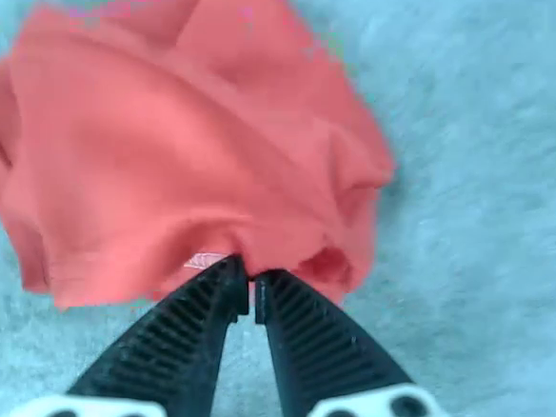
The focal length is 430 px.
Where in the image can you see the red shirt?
(168, 158)

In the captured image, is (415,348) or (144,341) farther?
(415,348)

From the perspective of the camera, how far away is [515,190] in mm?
221

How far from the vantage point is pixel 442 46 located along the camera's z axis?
19.9 cm

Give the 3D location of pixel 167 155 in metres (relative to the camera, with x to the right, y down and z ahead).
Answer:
(-0.039, -0.018, 0.151)

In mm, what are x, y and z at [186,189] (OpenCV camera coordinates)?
(-32, -7, 152)

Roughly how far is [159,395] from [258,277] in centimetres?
5.7

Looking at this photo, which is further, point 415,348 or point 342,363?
point 415,348

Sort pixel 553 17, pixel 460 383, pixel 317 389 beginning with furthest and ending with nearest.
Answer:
pixel 460 383, pixel 553 17, pixel 317 389

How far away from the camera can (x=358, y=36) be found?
7.75 inches

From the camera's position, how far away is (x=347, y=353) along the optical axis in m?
0.09

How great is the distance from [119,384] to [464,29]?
198 mm

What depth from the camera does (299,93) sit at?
0.571 feet

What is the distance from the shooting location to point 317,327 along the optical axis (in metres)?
0.10

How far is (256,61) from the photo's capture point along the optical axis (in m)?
0.18

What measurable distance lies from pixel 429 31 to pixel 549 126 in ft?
0.25

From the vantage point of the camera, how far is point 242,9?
0.18 metres

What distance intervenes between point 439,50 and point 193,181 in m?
0.13
